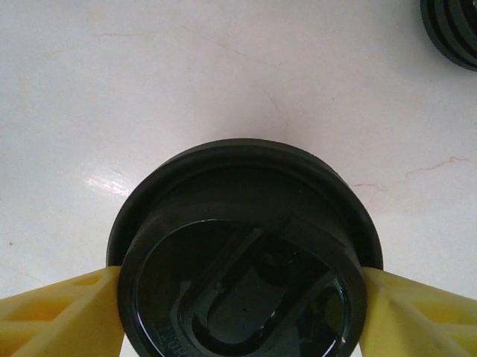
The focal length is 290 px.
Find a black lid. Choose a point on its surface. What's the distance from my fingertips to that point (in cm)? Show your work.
Where the fingertips would meet: at (241, 283), depth ~ 9.4 cm
Black lid: at (244, 238), depth ~ 7.9 cm
Ahead = object depth - fingertip depth = 7.9 - 9.4 = -1.5 cm
Right of the fingertips ~ 0.1 cm
Down from the fingertips ~ -1.7 cm
Distance = sqrt(ahead**2 + right**2 + down**2) = sqrt((-1.5)**2 + 0.1**2 + (-1.7)**2) = 2.3 cm
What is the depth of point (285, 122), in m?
0.187
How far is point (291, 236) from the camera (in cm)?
7.5
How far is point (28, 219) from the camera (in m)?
0.219
